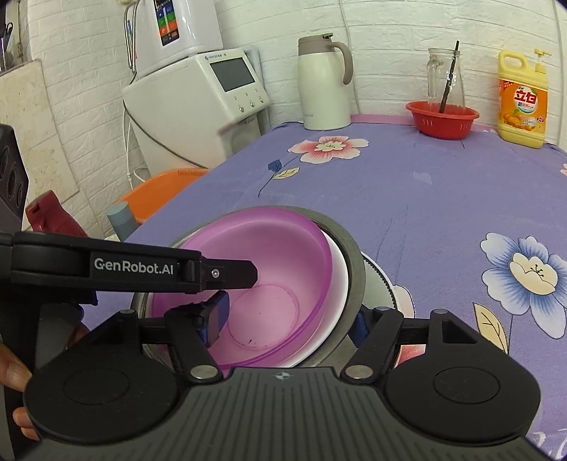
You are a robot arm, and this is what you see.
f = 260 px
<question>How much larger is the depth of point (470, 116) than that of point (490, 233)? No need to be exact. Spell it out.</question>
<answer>nineteen centimetres</answer>
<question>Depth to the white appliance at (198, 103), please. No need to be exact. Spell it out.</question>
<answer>sixty-three centimetres</answer>
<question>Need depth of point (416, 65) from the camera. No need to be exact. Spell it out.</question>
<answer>fifty-four centimetres</answer>
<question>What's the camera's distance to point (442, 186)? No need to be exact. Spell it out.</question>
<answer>thirty-three centimetres</answer>
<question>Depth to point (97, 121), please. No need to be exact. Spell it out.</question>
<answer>seventy-three centimetres</answer>
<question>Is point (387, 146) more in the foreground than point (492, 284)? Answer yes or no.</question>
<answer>no</answer>
